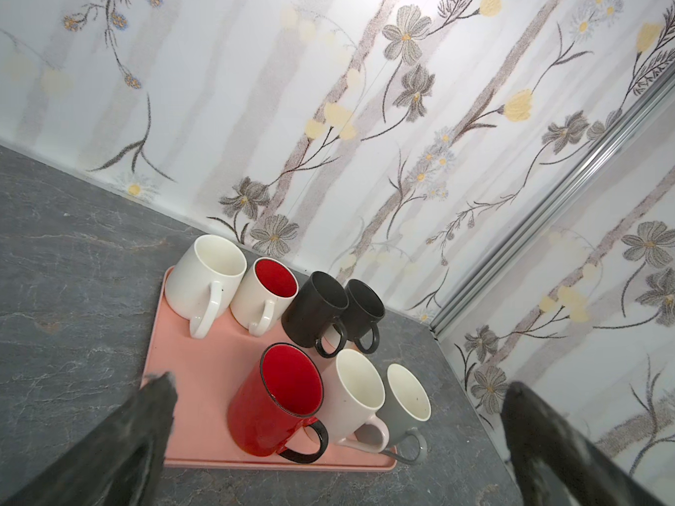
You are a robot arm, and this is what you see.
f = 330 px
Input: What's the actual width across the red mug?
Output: about 0.111 m
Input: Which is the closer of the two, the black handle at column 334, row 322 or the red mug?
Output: the red mug
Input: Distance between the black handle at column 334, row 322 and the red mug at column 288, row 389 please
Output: about 0.147 m
